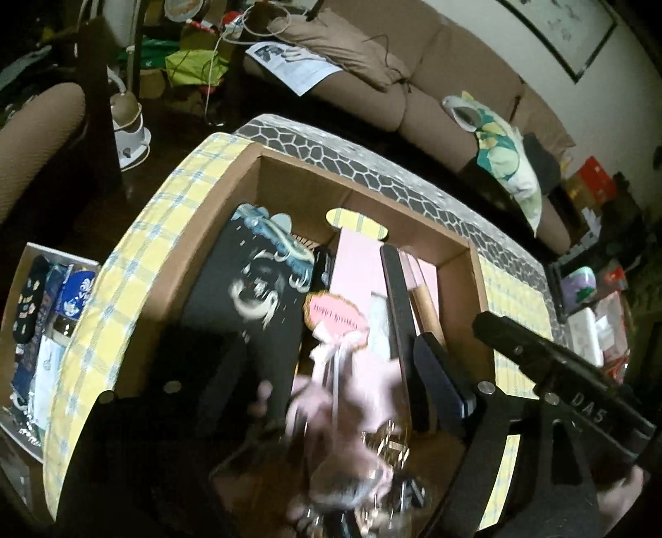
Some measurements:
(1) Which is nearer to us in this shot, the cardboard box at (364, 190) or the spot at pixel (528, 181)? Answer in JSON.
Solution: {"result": "cardboard box at (364, 190)"}
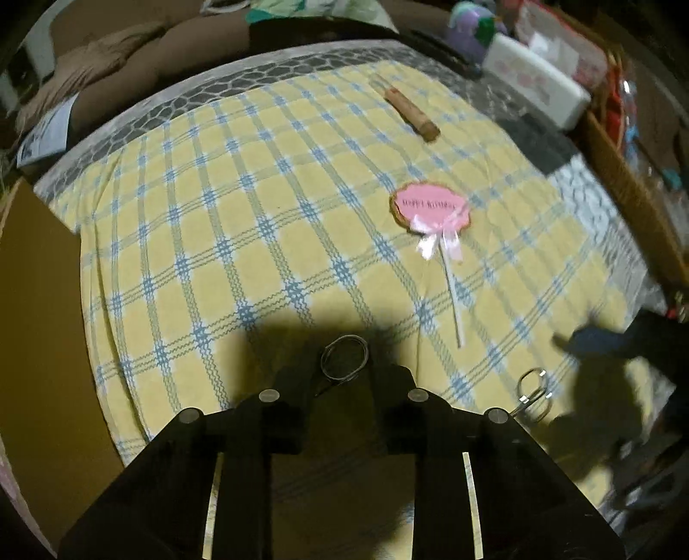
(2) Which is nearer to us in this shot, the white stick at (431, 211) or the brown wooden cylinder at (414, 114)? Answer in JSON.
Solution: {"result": "white stick"}
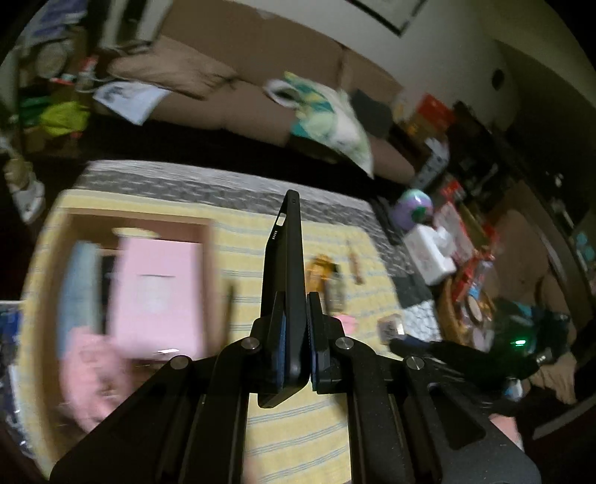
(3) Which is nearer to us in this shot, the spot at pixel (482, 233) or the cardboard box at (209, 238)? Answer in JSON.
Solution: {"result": "cardboard box at (209, 238)"}
